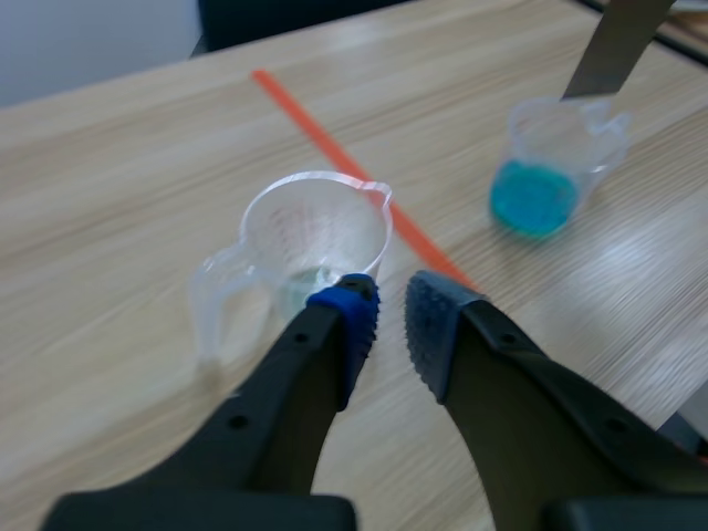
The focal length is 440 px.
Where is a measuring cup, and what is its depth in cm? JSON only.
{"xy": [566, 144], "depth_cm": 38.8}
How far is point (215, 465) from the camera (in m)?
0.071
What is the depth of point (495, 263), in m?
0.364
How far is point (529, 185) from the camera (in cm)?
35.2
